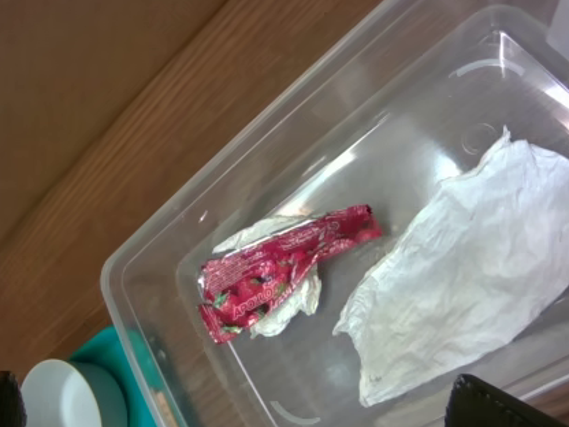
Question: With 0.09 m more along my pointing direction, would I still be short of the napkin @ (484,263)? (Y/N)
Answer: Y.

Question: How far forward must the end effector still travel before its fingertips draw level with the red wrapper @ (279,263)?
Answer: 0.202 m.

Question: Am I to the right of the napkin @ (484,263), meaning I should slide left? (Y/N)
Answer: N.

